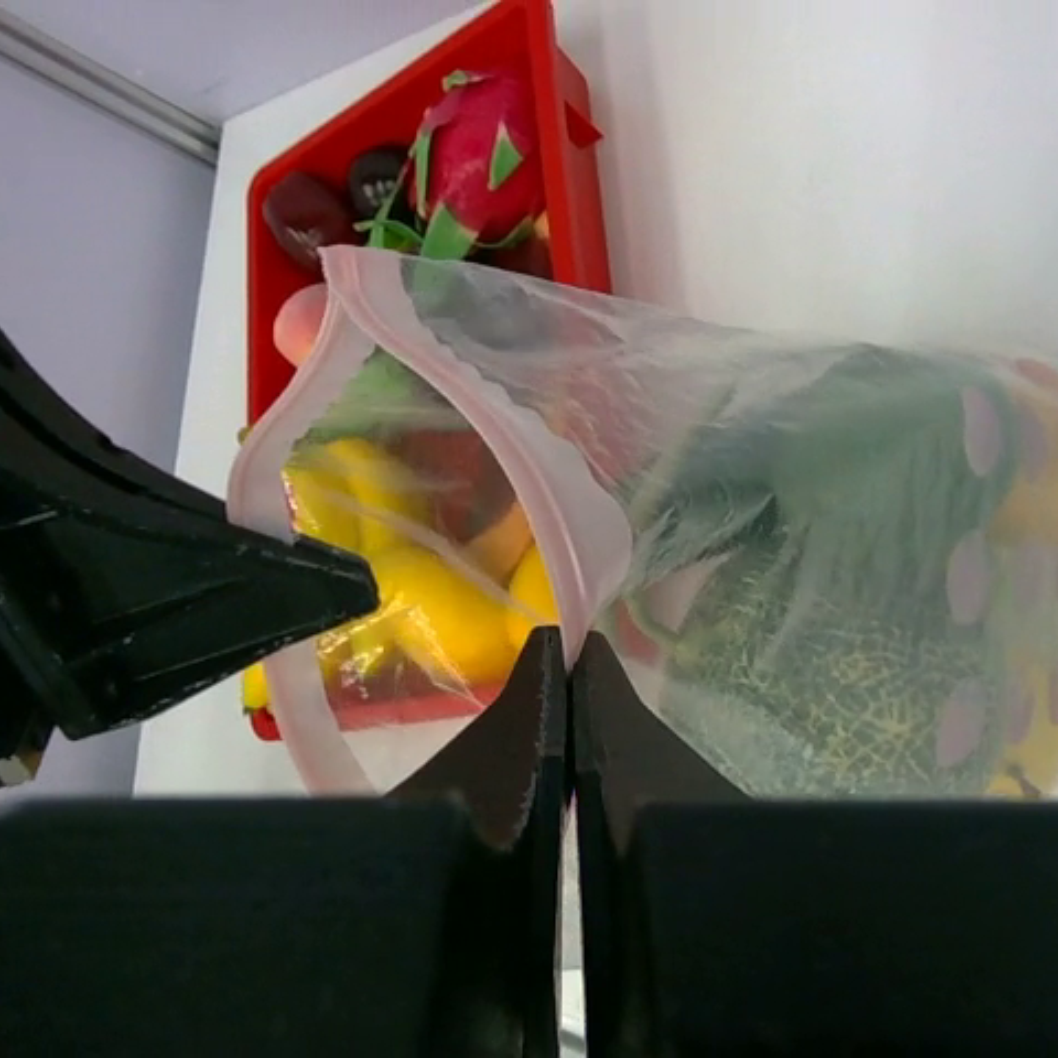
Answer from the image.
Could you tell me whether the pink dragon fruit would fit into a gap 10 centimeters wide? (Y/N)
Y.
